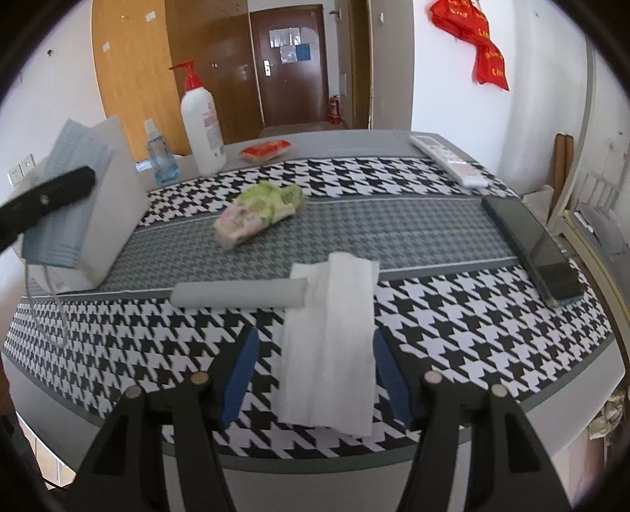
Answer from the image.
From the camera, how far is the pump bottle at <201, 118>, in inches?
10.5 in
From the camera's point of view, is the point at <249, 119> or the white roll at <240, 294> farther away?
the point at <249, 119>
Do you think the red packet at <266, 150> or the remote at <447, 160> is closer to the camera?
the remote
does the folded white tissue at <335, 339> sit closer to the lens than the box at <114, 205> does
yep
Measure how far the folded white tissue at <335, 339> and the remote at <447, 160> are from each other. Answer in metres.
0.305 m
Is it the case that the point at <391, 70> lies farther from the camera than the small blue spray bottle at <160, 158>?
yep
